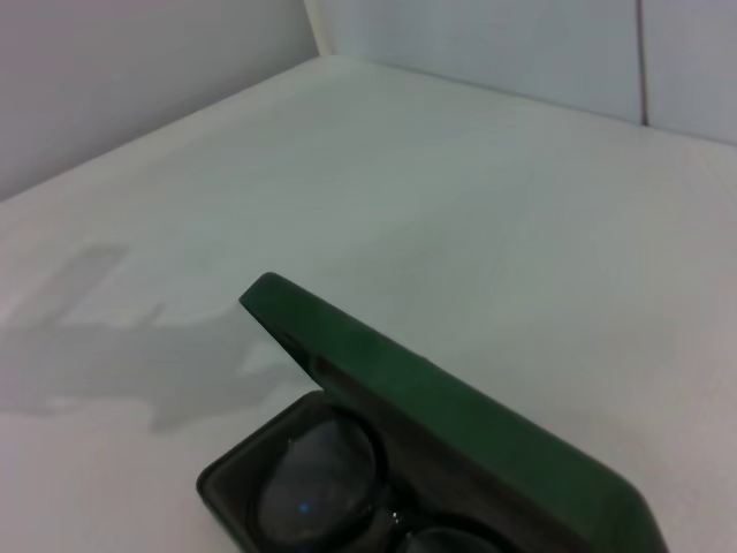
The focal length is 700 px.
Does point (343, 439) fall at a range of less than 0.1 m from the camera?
no
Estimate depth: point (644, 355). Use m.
0.301 m
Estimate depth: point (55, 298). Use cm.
46.2 cm
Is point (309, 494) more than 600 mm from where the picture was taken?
no
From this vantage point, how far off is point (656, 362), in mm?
296 mm
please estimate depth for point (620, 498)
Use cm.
16.2 cm
